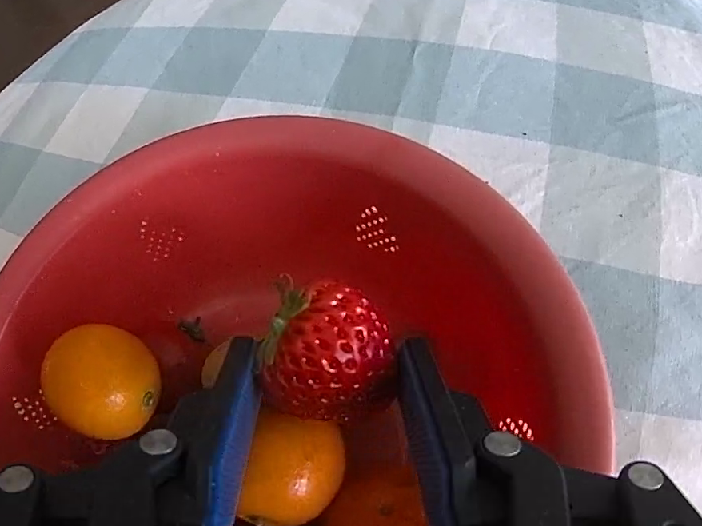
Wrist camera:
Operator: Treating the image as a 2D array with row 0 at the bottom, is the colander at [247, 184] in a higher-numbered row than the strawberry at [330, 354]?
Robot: Yes
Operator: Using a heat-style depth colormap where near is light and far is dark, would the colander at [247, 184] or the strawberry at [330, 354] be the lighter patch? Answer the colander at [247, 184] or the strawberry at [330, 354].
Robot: The strawberry
